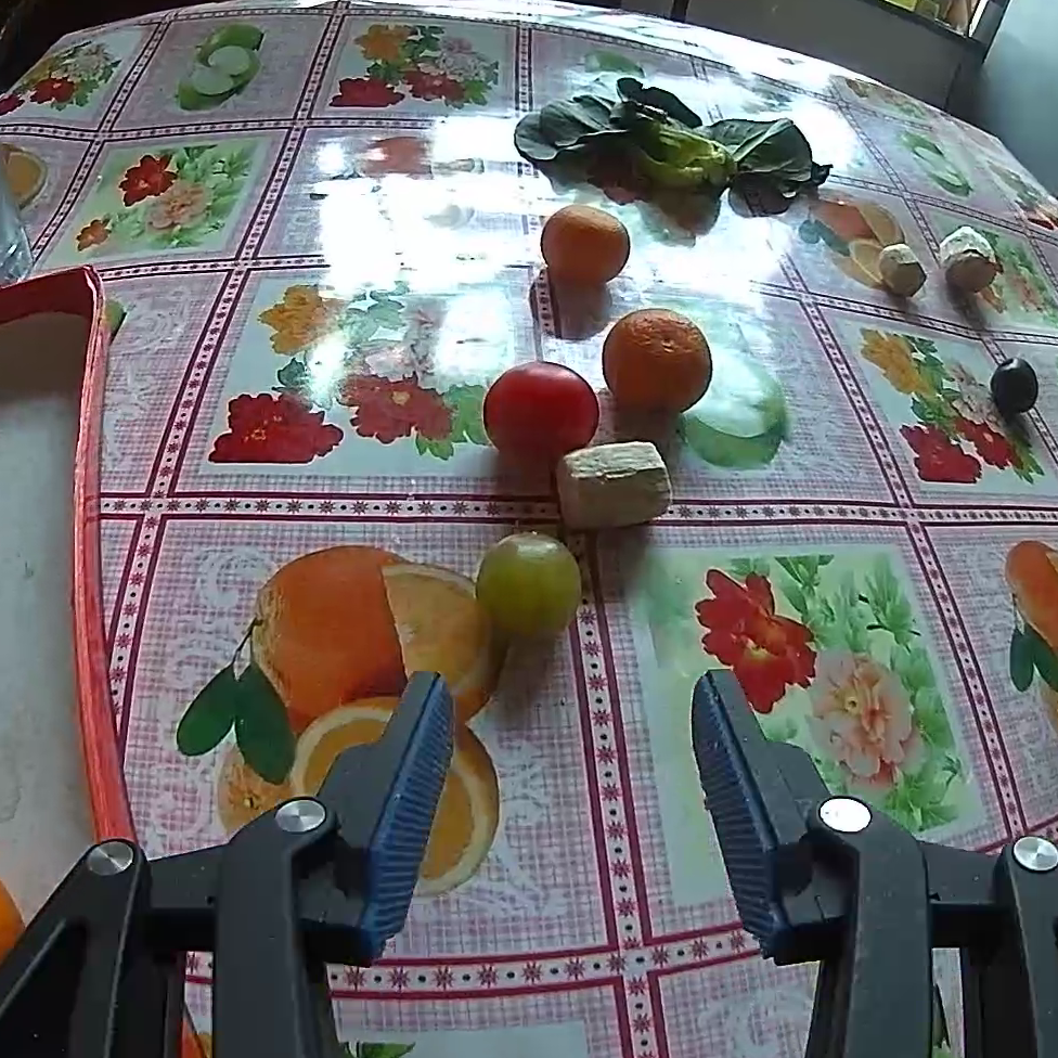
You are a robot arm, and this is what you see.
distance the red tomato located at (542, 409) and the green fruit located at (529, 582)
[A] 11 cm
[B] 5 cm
[B] 5 cm
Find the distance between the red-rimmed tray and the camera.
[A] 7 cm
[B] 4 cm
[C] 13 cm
[C] 13 cm
